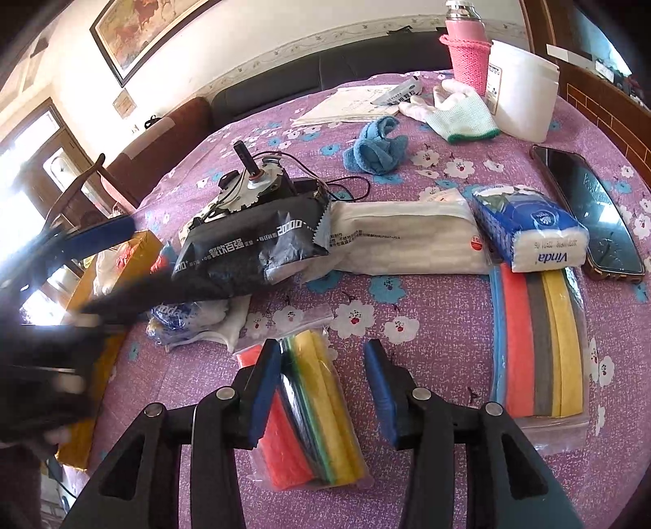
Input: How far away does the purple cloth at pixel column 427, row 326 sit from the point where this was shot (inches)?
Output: The range from the camera to the purple cloth at pixel column 427, row 326 is 4.9 in.
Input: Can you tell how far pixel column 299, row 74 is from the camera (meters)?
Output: Pixel column 299, row 74 sits 1.072 m from the camera.
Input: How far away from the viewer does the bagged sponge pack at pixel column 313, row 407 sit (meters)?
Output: The bagged sponge pack at pixel column 313, row 407 is at a depth of 0.103 m.
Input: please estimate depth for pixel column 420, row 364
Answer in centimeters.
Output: Seen from the camera, pixel column 420, row 364 lies at a depth of 11.3 cm.
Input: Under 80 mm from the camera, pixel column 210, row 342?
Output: no
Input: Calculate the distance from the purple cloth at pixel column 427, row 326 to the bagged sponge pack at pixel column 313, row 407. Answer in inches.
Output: Straight-line distance, the purple cloth at pixel column 427, row 326 to the bagged sponge pack at pixel column 313, row 407: 2.8 in.
